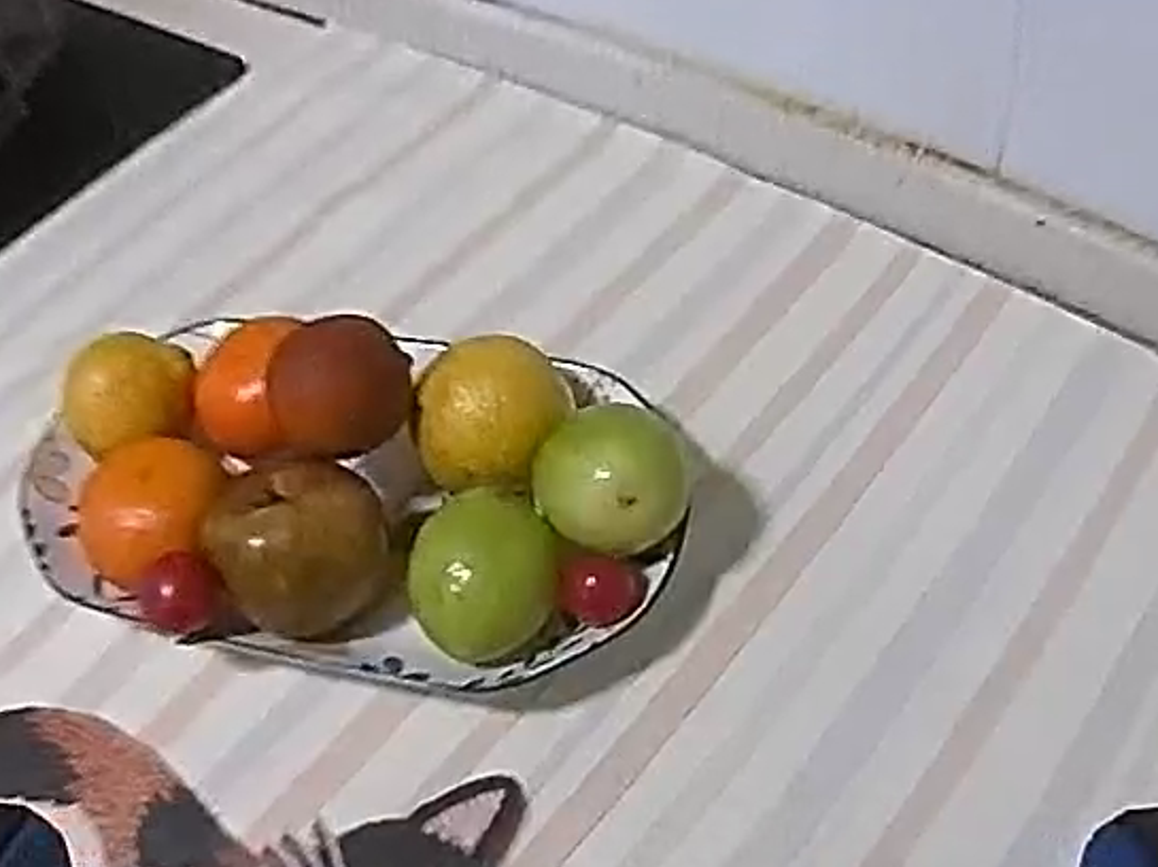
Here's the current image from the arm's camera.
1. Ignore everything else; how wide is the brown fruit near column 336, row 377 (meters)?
About 0.053 metres
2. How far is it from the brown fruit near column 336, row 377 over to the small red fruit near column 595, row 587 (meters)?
About 0.121 metres
